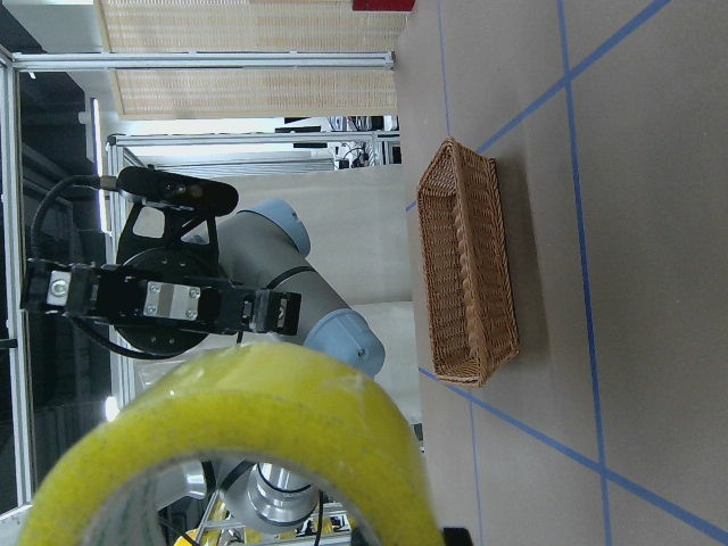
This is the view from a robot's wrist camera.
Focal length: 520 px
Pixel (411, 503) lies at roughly 115 mm from the camera.
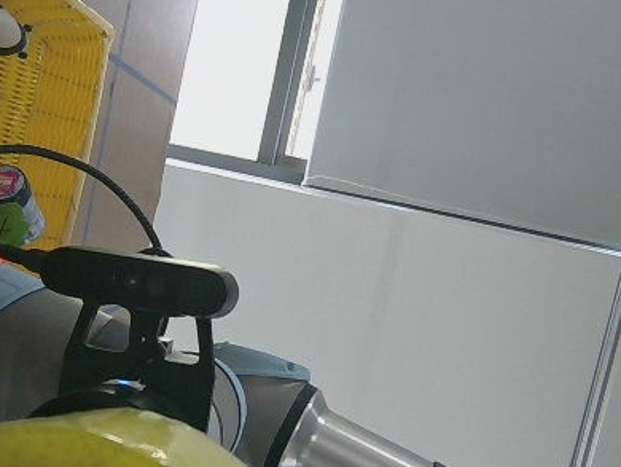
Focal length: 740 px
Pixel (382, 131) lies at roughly 2444 mm from the camera.
